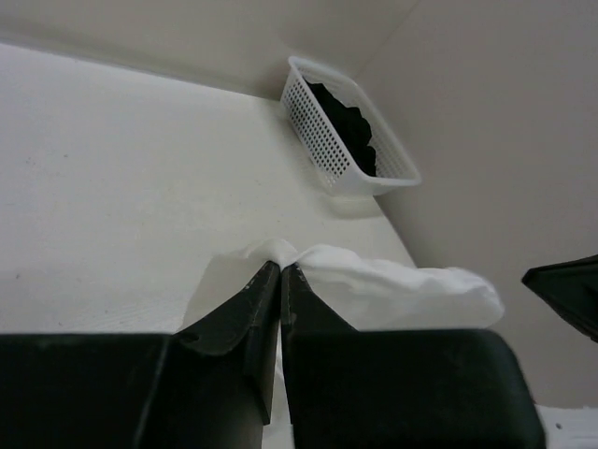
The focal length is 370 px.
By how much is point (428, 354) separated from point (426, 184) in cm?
86.5

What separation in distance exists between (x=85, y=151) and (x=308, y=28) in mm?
508

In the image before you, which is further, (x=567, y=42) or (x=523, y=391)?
(x=567, y=42)

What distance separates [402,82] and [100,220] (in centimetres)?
72.6

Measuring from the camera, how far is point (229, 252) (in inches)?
20.88

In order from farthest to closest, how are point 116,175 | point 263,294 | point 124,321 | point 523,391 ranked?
point 116,175 → point 124,321 → point 263,294 → point 523,391

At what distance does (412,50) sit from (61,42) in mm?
698

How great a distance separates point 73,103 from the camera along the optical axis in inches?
20.18

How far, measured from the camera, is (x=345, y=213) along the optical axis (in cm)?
75.9

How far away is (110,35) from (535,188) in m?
0.80

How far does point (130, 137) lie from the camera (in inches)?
21.20

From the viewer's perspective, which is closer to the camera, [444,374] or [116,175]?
[444,374]

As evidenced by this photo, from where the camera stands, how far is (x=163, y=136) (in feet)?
1.91

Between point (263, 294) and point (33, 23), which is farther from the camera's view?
point (33, 23)

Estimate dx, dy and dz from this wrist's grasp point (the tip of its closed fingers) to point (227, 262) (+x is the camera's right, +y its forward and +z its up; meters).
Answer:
(-0.087, 0.370, -0.030)

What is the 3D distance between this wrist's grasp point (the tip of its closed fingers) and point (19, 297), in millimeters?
334

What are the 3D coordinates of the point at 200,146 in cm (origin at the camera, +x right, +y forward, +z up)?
(-15.5, 61.6, 14.1)

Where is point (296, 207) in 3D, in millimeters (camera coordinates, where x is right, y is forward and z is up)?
(8, 679, 42)

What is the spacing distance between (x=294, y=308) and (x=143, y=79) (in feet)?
2.14

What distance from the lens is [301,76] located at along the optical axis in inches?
29.43

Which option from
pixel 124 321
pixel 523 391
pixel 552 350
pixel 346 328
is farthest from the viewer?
pixel 552 350

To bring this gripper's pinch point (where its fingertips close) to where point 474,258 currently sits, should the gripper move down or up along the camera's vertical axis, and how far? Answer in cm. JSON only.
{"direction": "down", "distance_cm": 4.5}

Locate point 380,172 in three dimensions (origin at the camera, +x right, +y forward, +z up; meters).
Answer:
(0.217, 0.891, 0.140)

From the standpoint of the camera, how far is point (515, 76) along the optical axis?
0.69 meters

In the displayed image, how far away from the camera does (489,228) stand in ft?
2.46

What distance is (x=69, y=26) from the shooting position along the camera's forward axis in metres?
0.54

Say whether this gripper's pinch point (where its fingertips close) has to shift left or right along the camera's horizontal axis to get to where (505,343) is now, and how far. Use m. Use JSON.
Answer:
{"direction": "right", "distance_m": 0.024}
